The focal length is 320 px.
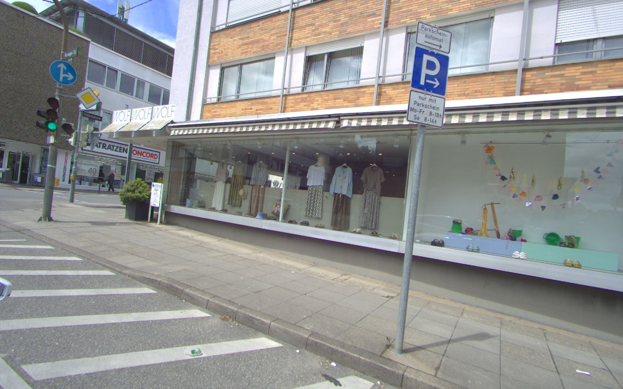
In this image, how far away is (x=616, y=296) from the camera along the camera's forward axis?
4369 millimetres

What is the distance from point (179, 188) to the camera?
10510 millimetres

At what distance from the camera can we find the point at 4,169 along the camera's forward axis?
2246 centimetres

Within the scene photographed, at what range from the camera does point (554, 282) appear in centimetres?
476

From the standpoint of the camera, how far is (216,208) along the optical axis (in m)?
9.62

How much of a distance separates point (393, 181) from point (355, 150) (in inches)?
325

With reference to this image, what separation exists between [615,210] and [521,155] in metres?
1.62

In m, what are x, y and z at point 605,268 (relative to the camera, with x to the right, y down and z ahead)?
(4.40, 0.95, 4.80)

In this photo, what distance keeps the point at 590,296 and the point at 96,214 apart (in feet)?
42.2

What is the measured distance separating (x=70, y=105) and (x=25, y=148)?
14.0ft

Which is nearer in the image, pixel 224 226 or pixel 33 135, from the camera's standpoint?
pixel 224 226

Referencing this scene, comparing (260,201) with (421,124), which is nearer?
(421,124)

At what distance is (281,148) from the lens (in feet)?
30.1

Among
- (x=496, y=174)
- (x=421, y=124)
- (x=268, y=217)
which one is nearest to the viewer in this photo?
(x=421, y=124)

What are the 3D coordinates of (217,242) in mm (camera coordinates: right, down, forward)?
(-2390, 947, 8030)

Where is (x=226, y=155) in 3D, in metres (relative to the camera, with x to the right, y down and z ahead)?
(-3.27, -1.74, 12.15)

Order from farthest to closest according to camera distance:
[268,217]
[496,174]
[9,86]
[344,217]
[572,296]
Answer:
[9,86], [268,217], [344,217], [496,174], [572,296]

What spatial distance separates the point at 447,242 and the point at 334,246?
87.2 inches

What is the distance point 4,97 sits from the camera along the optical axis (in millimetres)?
20128

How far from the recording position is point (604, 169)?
531cm

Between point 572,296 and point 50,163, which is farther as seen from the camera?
point 50,163

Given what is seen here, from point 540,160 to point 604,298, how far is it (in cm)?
244

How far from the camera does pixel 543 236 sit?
5.72 meters
